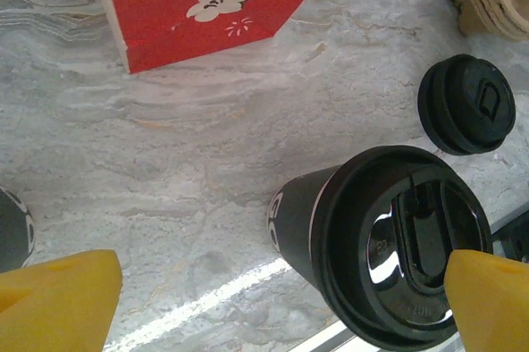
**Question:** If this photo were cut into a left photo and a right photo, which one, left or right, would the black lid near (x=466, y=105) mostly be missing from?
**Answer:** left

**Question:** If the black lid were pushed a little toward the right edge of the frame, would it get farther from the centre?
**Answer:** yes

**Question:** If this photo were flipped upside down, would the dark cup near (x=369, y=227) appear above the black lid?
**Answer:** yes

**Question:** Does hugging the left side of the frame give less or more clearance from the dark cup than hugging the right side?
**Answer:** more

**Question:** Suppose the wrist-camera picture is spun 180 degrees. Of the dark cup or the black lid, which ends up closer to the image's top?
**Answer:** the dark cup

